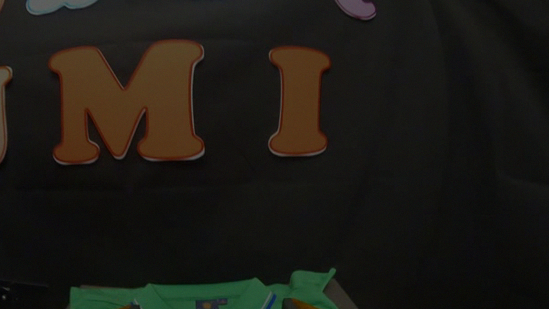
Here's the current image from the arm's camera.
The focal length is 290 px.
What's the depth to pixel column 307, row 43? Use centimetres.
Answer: 71.8
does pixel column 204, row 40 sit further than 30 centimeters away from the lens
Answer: yes
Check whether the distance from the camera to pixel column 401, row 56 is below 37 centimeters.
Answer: no
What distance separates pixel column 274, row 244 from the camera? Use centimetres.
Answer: 76.1
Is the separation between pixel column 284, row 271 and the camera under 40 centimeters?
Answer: no
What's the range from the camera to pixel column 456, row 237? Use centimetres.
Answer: 83.7
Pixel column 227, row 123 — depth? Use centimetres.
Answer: 67.8
